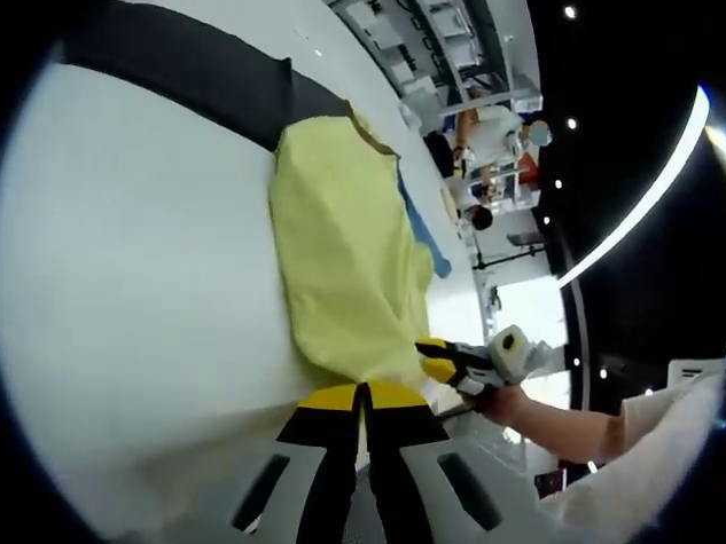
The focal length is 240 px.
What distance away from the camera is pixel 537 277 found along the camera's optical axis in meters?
4.735

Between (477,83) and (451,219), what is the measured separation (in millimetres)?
2404

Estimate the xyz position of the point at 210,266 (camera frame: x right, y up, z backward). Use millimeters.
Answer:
(-80, 3, -110)

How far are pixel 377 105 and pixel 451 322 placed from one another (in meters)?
0.595

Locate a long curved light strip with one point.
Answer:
(640, 211)

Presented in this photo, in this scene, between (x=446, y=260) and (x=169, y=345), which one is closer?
(x=169, y=345)

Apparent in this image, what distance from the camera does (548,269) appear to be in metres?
4.639

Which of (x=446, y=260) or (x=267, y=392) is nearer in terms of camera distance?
(x=267, y=392)

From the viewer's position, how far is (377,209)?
1.027 feet

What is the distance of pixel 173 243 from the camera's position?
9.2 cm

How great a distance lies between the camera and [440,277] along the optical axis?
1.985 feet

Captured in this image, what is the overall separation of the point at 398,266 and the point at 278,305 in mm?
186

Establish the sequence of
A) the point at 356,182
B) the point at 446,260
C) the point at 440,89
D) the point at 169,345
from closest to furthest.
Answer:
the point at 169,345 → the point at 356,182 → the point at 446,260 → the point at 440,89

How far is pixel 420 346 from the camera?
12.21 inches

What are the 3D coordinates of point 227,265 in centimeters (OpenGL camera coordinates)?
(-7.5, 0.4, -11.9)

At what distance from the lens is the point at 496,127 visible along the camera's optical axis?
1203 millimetres

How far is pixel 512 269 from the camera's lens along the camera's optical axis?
503.4 centimetres

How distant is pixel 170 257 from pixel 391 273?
9.32 inches
